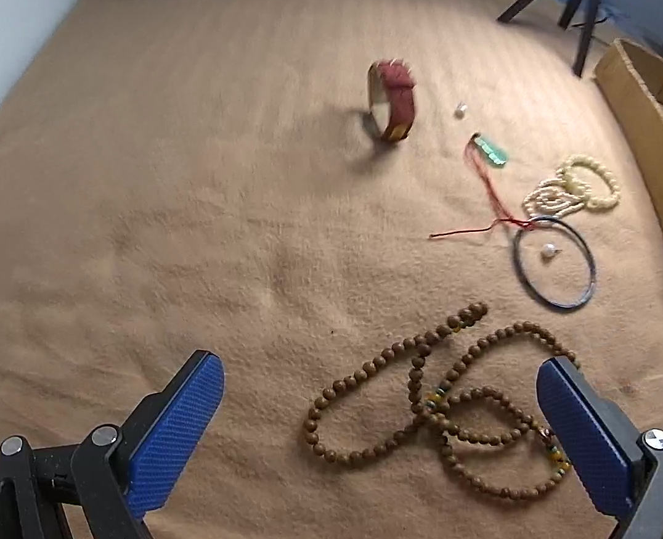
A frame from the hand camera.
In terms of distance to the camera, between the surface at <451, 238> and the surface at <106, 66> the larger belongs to the surface at <106, 66>.
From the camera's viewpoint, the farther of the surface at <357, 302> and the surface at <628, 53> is the surface at <628, 53>.
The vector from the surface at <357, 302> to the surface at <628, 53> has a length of four hundred fifty millimetres.
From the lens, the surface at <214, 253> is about two hundred nineteen millimetres away.
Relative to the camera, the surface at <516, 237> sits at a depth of two hundred thirty-four millimetres.
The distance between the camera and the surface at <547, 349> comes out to two hundred four millimetres.
